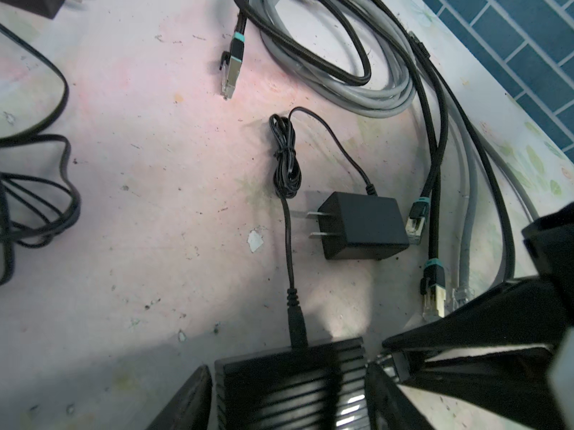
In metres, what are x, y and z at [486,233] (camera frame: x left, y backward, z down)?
(-0.196, -0.236, 0.018)

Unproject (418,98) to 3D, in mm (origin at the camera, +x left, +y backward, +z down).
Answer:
(-145, -278, -119)

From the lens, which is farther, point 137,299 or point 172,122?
point 172,122

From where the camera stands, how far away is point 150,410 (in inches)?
3.69

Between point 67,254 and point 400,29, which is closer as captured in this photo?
point 67,254

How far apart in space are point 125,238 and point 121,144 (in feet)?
0.179

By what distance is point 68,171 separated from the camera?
125mm

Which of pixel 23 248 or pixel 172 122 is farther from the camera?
pixel 172 122

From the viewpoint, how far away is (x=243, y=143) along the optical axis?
0.568ft

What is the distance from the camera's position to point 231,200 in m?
0.150

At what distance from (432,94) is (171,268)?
0.353 meters

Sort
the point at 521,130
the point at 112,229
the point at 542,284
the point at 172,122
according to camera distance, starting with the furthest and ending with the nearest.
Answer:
1. the point at 521,130
2. the point at 172,122
3. the point at 112,229
4. the point at 542,284

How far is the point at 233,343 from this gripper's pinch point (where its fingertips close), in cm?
3.6

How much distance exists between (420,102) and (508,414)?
0.269 metres

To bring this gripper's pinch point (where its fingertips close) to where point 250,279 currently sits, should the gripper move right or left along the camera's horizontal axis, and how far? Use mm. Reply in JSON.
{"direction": "left", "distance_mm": 20}

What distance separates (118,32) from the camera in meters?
0.177

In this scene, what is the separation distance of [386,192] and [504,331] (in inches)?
4.99

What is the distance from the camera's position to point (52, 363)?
90mm

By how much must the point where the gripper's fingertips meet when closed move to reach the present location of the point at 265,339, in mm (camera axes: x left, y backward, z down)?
(10, -32, 3)

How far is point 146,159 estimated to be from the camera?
0.142 meters

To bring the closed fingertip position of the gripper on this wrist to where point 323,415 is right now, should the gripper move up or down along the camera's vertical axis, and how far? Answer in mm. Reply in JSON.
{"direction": "down", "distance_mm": 17}

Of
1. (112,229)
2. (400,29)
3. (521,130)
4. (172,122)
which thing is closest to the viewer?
(112,229)

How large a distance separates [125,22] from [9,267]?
0.565ft

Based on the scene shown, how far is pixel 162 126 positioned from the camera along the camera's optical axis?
0.156 meters

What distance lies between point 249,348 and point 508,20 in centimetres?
64.4

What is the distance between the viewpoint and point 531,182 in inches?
12.67

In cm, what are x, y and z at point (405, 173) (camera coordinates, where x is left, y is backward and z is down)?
(-11.1, -22.8, -3.4)
